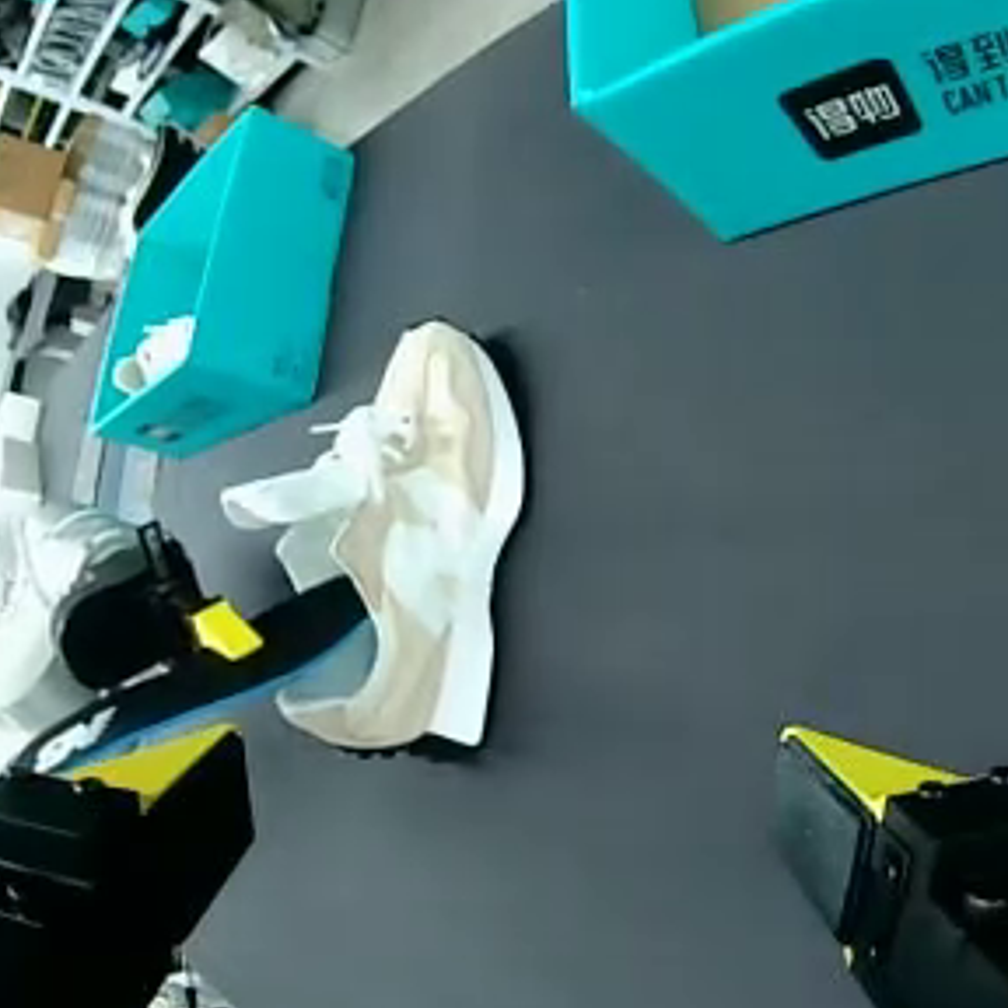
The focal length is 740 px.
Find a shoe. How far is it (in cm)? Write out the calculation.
Pixel: (414, 495)
Endpoints: (354, 410), (448, 740)
Size in the image = √((448 − 354)² + (740 − 410)²) = 343 px
True size ≈ 21.3 cm
Depth = focal length × true size ÷ size in the image = 740 × 21.3 ÷ 343 = 46.0 cm
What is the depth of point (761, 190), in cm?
34.6
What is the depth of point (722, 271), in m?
0.397
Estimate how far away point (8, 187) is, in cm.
217.6
